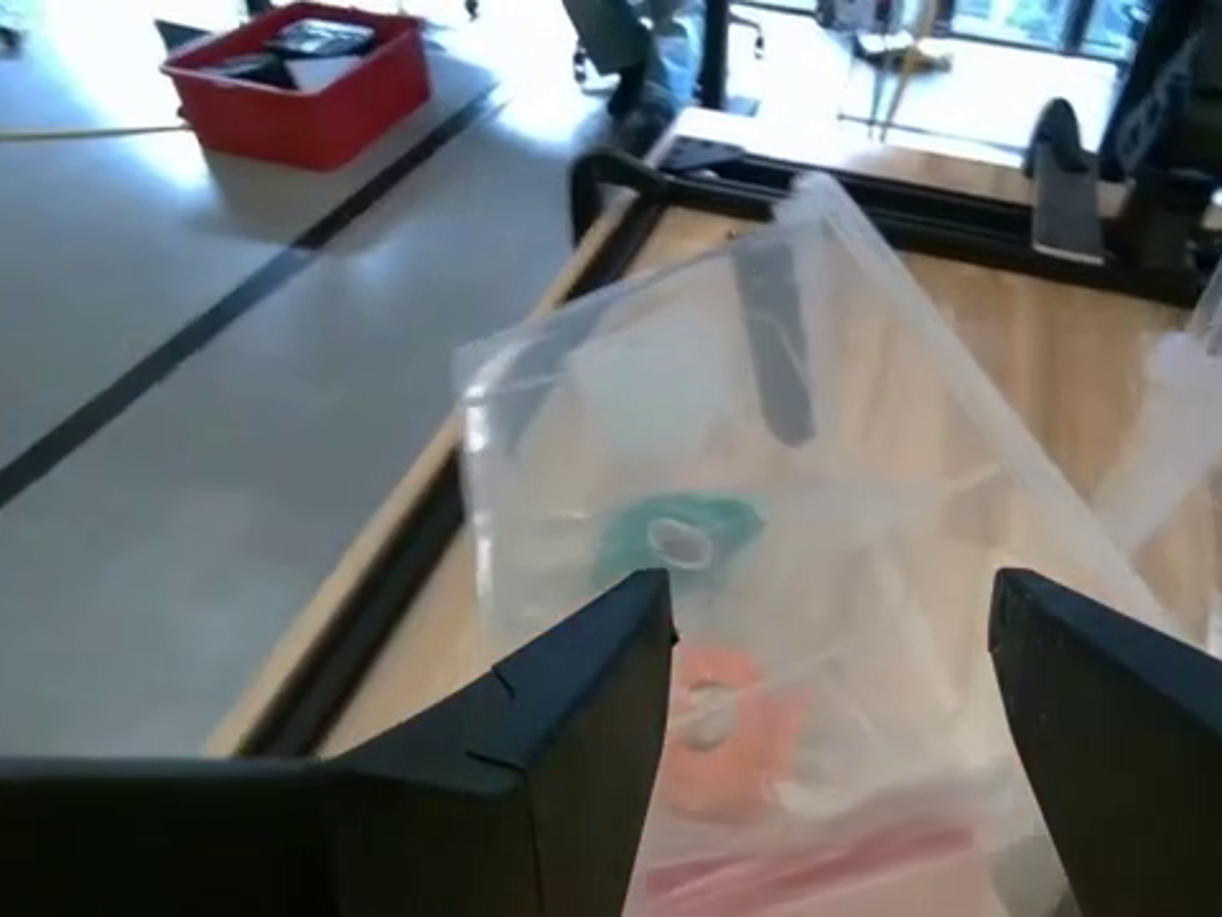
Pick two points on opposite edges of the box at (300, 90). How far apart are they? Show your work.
Physical size ≈ 66.7 cm
Opposite edges: (198, 134), (418, 40)
Apparent size = √((418 - 198)² + (134 - 40)²) = 239 px
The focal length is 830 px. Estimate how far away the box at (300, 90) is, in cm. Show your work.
Depth = focal length × physical size / apparent size = 830 × 66.7 / 239 = 231.6 cm
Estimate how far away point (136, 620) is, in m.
1.208
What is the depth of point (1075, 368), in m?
0.549
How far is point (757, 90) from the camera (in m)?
2.785
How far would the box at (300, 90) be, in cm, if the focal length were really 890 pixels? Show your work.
Depth = focal length × physical size / apparent size = 890 × 66.7 / 239 = 248.4 cm
